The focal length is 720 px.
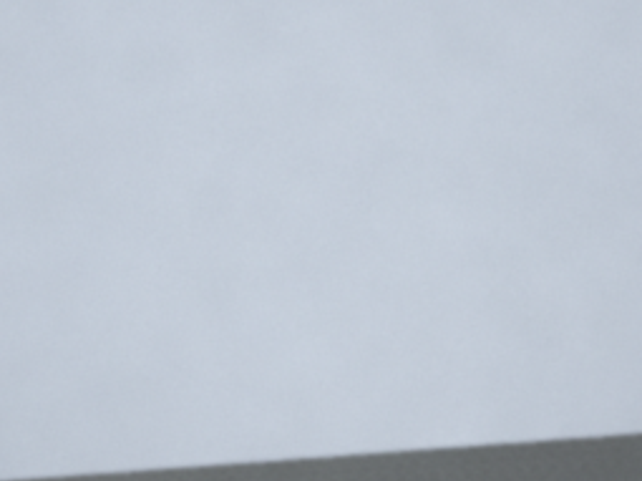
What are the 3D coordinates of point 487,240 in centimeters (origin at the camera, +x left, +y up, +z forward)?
(-7.6, -0.1, 35.9)

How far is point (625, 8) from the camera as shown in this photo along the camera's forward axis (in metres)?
0.354

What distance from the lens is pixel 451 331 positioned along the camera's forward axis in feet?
1.190

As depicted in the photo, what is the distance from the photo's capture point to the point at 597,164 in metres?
0.363

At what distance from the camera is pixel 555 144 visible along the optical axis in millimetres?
358

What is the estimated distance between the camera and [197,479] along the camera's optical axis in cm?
66.2

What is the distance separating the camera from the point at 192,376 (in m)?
0.341

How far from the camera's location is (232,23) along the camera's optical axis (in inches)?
12.61

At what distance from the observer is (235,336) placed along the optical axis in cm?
34.2

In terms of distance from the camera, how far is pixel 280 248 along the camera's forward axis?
0.340 metres
